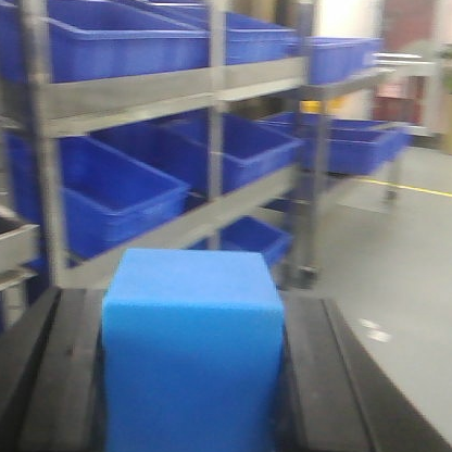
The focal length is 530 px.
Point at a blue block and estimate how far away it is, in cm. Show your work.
Location: (195, 355)
Endpoints: (104, 354), (280, 360)
Span in pixels = √((280 - 104)² + (360 - 354)²) = 176 px
Actual span ≈ 3.3 cm
Distance = focal length · actual span / span in pixels = 530 · 3.3 / 176 = 9.9 cm
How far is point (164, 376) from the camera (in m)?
0.10
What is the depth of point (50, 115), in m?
1.00
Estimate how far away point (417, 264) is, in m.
2.98
